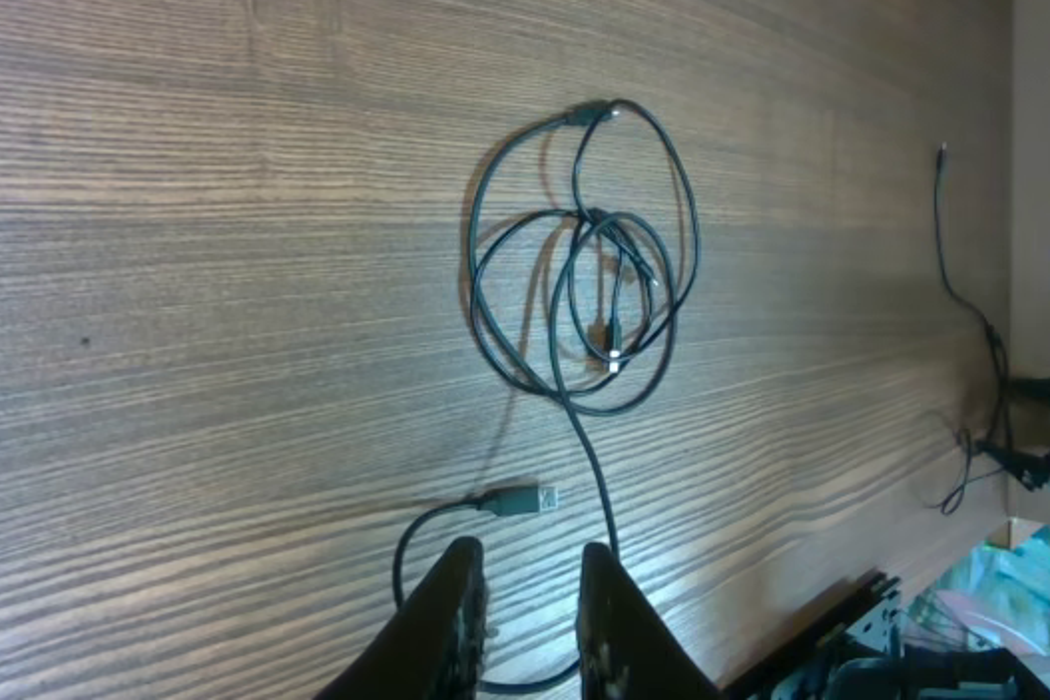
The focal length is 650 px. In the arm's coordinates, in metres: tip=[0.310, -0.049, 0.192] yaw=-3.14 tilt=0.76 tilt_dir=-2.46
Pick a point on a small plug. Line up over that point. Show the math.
Small plug: at (523, 499)
Going straight down, the gripper lands at: (231, 418)
Error right in the image: about 0.146 m
Error up in the image: about -0.052 m
Image right, in the arm's axes = (cos(yaw), sin(yaw)) = (cos(-3.14), sin(-3.14)) = (-1.000, -0.002)
Image up, in the arm's axes = (-sin(yaw), cos(yaw)) = (0.002, -1.000)
Move = error right * image right + error up * image up = 0.146 * (-1.000, -0.002) + (-0.052) * (0.002, -1.000) = (-0.146, 0.052) m
New position = tip + move = (0.310, -0.049) + (-0.146, 0.052) = (0.164, 0.003) m
Distance to move = sqrt((-0.146)^2 + 0.052^2) = 0.155 m
Lined up to begin with (within 0.02 m)? 0.155 >= 0.02, so no
